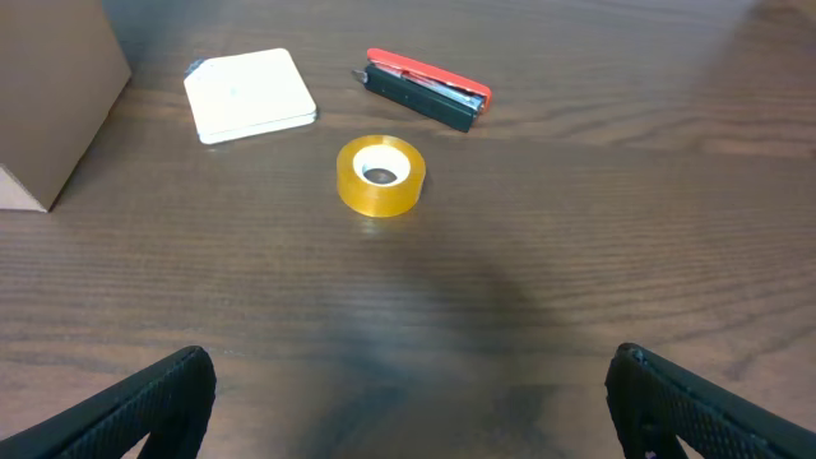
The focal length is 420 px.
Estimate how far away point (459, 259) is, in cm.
24.4
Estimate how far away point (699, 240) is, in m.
0.273
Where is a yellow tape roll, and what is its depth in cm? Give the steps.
Position in the image: (380, 165)
Endpoints: (338, 175), (423, 175)
Span in the image = 423 - 338 = 85 px
Actual span ≈ 5.2 cm
Depth = focal length * actual span / span in the image = 420 * 5.2 / 85 = 25.7 cm
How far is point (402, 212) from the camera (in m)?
0.257
